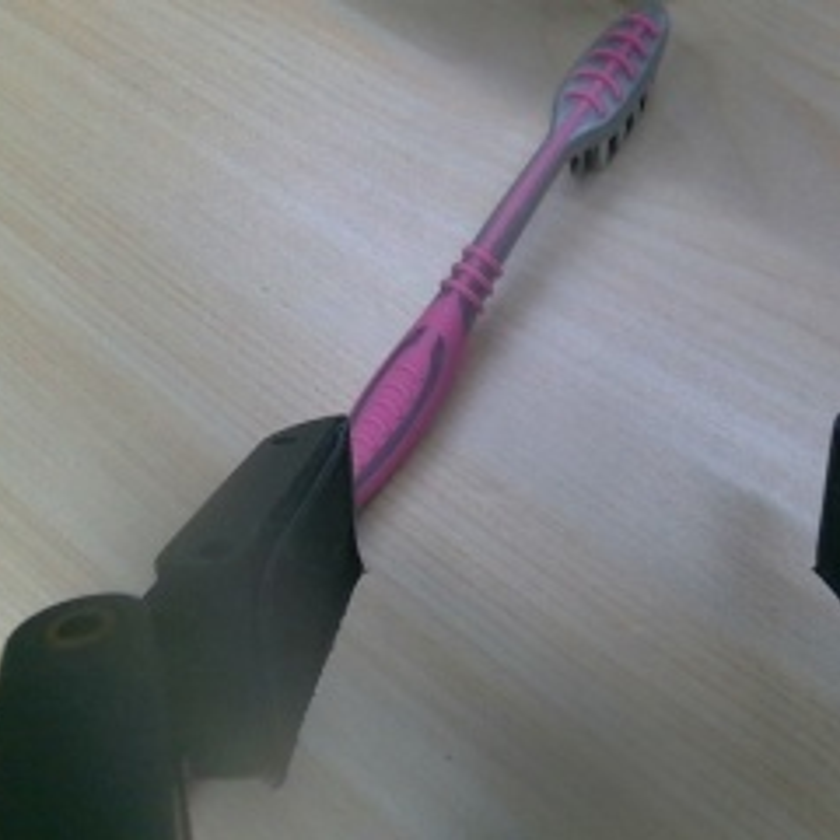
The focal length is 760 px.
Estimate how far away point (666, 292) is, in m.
0.14
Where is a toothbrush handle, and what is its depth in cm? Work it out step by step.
Location: (411, 386)
Opposite edges: (390, 354), (443, 394)
Apparent size = sqrt((443 - 390)**2 + (394 - 354)**2) = 66 px
Physical size ~ 1.2 cm
Depth = focal length * physical size / apparent size = 760 * 1.2 / 66 = 13.8 cm
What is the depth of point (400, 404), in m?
0.13
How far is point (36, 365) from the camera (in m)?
0.16
